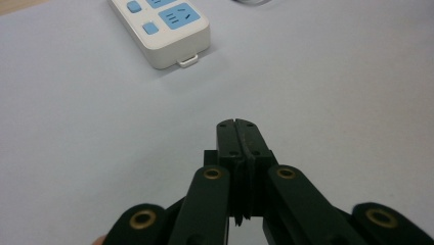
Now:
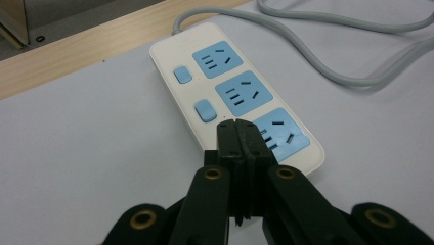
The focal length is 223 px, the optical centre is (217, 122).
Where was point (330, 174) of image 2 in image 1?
[223, 48]
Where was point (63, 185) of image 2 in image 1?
[33, 66]
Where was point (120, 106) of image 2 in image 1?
[77, 22]
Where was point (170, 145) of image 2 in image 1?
[113, 40]
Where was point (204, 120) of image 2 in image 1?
[132, 12]
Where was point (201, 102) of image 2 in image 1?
[131, 3]
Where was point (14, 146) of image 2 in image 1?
out of view
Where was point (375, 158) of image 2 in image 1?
[254, 40]
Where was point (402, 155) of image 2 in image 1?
[273, 37]
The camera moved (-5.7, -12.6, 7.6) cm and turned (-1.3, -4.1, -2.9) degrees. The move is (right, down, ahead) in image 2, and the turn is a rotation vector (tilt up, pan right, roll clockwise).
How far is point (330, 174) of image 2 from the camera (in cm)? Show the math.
In image 1: (223, 48)
Lens distortion: small
Without the rotation = (223, 48) rotated by (1.3, 4.1, 2.9) degrees = (243, 43)
Parallax in y = 43 - 174 = -131 px
Pixels from centre = 43 - 122 = -79 px
Depth = (focal length × move down - pixels from centre × move ahead) / parallax = (223 × (-12.6) - (-79) × 7.6) / (-131) = (-2809.8 - (-600.4)) / (-131) = -2209.4 / (-131) = 16.9 cm
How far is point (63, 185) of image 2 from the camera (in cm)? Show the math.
In image 1: (33, 66)
Lens distortion: small
Without the rotation = (33, 66) rotated by (1.3, 4.1, 2.9) degrees = (60, 55)
Parallax in y = 55 - 185 = -130 px
Pixels from centre = 55 - 122 = -67 px
Depth = (focal length × move down - pixels from centre × move ahead) / parallax = (223 × (-12.6) - (-67) × 7.6) / (-130) = (-2809.8 - (-509.2)) / (-130) = -2300.6 / (-130) = 17.7 cm
